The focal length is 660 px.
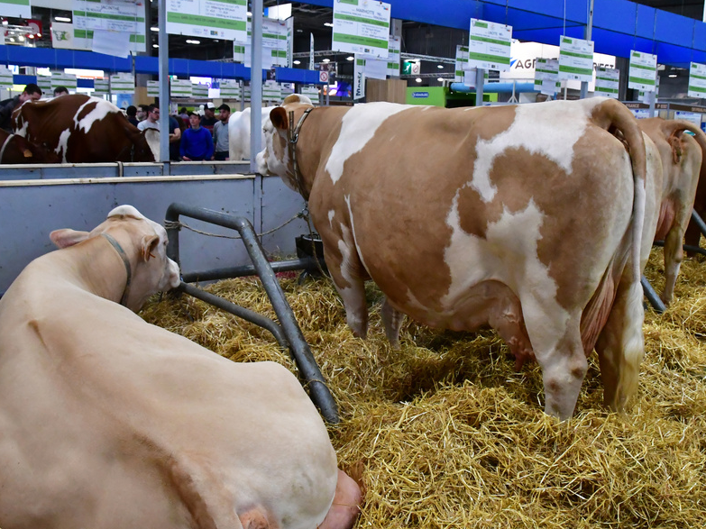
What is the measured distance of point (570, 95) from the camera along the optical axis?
1536cm

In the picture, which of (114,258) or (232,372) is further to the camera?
(114,258)

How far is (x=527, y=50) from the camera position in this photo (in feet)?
49.2

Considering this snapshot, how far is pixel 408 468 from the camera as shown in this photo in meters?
2.24

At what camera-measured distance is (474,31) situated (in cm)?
635

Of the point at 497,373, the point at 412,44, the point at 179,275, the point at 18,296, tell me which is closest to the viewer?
the point at 18,296

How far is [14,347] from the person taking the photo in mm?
2222

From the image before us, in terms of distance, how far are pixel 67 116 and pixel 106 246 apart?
5.69 m

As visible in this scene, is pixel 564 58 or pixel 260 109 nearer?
pixel 260 109

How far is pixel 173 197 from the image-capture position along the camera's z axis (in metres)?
4.46

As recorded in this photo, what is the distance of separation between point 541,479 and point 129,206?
240 centimetres

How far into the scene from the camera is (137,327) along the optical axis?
2368 millimetres

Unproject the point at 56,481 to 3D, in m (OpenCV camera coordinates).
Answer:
(-0.77, 0.57, 1.84)

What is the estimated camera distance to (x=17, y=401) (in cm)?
202

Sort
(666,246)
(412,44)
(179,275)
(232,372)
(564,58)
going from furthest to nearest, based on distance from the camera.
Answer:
1. (412,44)
2. (564,58)
3. (666,246)
4. (179,275)
5. (232,372)

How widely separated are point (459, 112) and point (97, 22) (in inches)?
171

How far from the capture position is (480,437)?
93.2 inches

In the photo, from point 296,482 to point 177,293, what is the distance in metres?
2.38

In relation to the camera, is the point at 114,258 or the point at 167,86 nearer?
the point at 114,258

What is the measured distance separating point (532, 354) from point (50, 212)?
9.47 ft

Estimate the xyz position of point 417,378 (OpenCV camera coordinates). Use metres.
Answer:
(0.30, 0.54, 3.11)

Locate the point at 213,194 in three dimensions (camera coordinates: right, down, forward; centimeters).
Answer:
(-94, -48, 464)

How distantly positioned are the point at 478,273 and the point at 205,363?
1.20 meters
